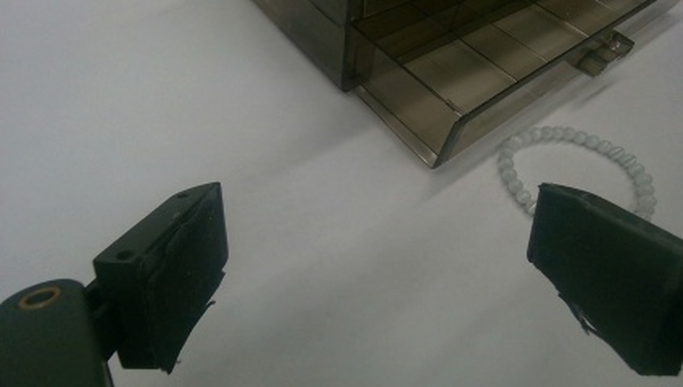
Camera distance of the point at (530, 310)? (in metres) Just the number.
0.126
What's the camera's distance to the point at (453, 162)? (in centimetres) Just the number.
16.1
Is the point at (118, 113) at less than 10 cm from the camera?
no
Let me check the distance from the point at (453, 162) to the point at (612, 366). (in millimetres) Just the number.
94
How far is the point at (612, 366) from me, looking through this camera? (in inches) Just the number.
4.6
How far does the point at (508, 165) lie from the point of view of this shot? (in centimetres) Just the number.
15.7
